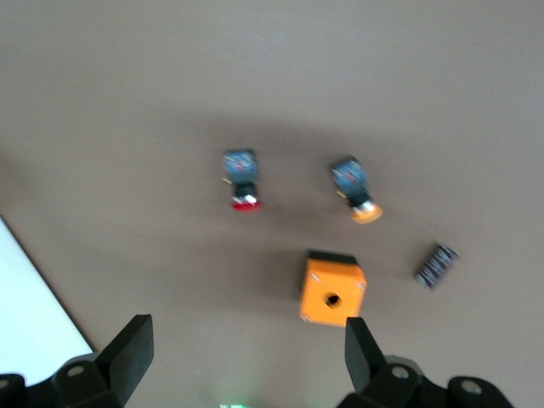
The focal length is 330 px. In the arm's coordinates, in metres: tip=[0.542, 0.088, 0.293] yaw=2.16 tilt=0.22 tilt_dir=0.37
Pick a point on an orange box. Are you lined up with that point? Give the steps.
Orange box: pixel (335, 282)
Where the gripper would land: (274, 177)
Error right in the image ≈ 0.080 m
Error up in the image ≈ -0.127 m
Image right, in the arm's axes = (cos(yaw), sin(yaw)) = (cos(2.16), sin(2.16)) = (-0.556, 0.831)
Image up, in the arm's axes = (-sin(yaw), cos(yaw)) = (-0.831, -0.556)
Move = error right × image right + error up × image up = 0.080 × (-0.556, 0.831) + (-0.127) × (-0.831, -0.556) = (0.061, 0.137) m
Target = tip + move = (0.542, 0.088) + (0.061, 0.137) = (0.603, 0.225) m
Length of the move = √(0.061² + 0.137²) = 0.150 m
Lined up (within 0.02 m)? 0.150 ≥ 0.02, so no
